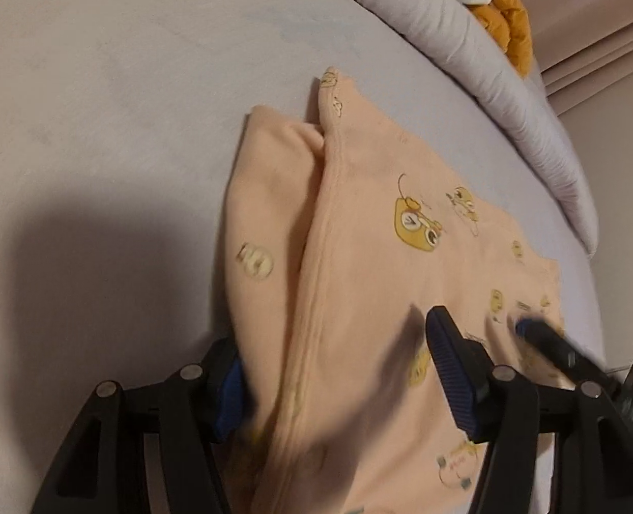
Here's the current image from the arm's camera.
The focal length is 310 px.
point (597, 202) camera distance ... 78.5 centimetres
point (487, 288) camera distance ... 17.9 centimetres
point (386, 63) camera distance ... 22.7 centimetres
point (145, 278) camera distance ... 9.1 centimetres
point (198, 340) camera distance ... 9.6 centimetres
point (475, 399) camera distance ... 6.7 centimetres
